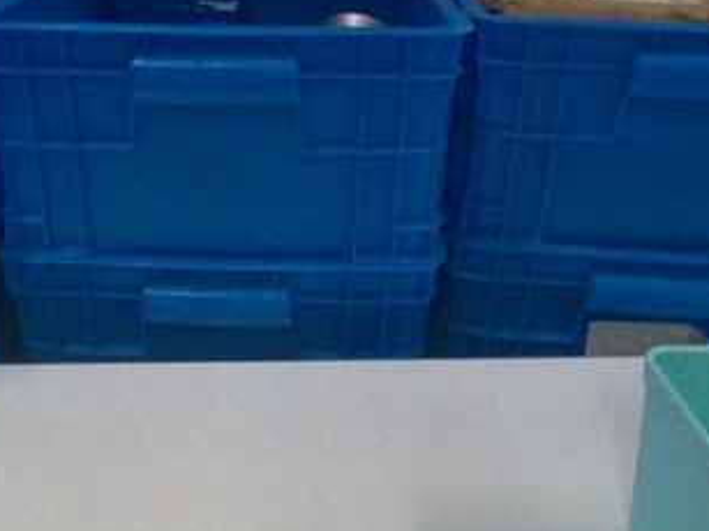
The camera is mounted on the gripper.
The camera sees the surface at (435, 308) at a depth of 29.5 in.
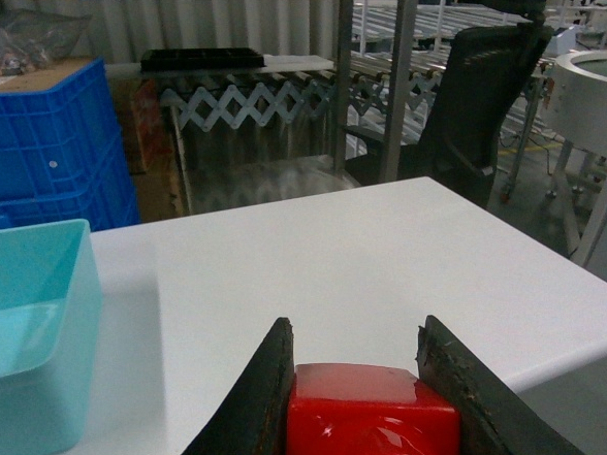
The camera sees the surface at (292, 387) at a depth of 3.4 in.
